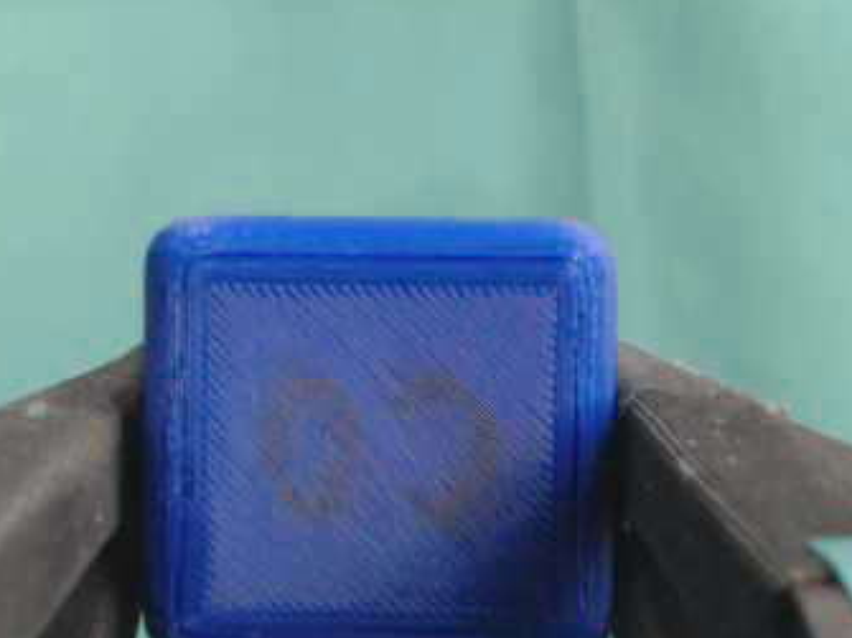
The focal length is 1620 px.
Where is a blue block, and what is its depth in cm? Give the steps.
Location: (382, 395)
Opposite edges: (148, 439), (603, 444)
Apparent span = sqrt((603 - 148)^2 + (444 - 439)^2) = 455 px
Real span: about 4.1 cm
Depth = focal length * real span / apparent span = 1620 * 4.1 / 455 = 14.6 cm
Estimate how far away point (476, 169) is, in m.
0.501
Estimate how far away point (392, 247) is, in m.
0.145
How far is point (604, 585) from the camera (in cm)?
14.4
